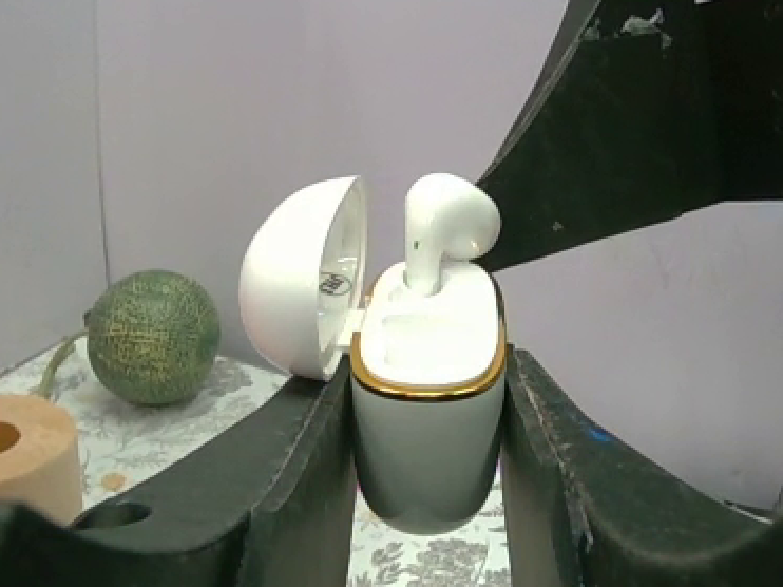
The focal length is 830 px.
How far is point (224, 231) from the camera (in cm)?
86.6
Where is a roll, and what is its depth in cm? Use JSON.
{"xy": [28, 465], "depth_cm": 51.1}
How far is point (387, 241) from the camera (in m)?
0.80
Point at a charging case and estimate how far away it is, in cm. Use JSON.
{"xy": [427, 355], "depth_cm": 11.9}
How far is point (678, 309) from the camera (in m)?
0.73
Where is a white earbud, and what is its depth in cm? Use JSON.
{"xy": [450, 214], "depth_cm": 14.5}
